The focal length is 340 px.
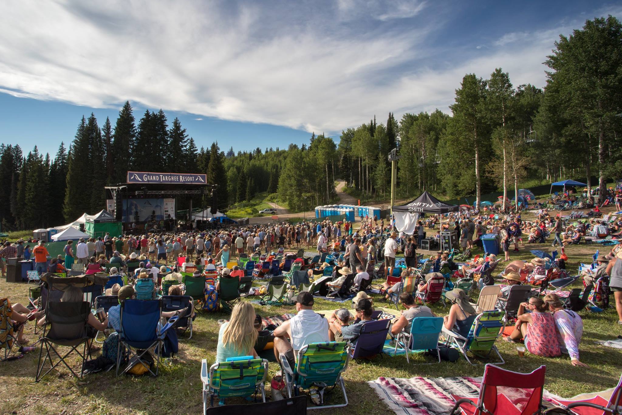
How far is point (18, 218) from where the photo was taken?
2062 inches

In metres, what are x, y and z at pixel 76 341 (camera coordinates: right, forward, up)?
(-2.75, 3.98, -1.58)

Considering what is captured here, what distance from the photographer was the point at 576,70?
2489cm

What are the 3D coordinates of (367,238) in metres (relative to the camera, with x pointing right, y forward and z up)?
(2.84, 16.88, -1.53)

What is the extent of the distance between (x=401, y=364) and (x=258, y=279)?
24.6 ft

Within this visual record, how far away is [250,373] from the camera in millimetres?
3068

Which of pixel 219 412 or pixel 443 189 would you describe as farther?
pixel 443 189

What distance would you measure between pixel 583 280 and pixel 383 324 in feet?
21.2

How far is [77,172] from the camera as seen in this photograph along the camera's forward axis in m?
46.3

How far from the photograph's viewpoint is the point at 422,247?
1577 cm

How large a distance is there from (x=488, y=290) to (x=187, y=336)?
5541mm

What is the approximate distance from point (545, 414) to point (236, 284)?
225 inches

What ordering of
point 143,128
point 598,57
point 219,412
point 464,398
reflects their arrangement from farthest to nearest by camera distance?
point 143,128, point 598,57, point 464,398, point 219,412

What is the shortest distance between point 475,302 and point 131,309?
7.02 m

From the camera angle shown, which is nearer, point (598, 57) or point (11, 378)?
point (11, 378)

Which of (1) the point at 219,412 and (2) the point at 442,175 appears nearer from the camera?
(1) the point at 219,412

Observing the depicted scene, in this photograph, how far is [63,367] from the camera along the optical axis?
4.29 m

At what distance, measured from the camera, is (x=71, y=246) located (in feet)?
44.6

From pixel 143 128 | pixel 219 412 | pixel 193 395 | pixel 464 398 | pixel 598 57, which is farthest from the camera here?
pixel 143 128

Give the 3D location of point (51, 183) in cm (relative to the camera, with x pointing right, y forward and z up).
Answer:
(-3976, 5184, 372)

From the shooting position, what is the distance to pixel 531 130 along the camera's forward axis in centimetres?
4756

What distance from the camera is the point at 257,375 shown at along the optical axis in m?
3.10

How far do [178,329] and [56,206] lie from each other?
193 ft
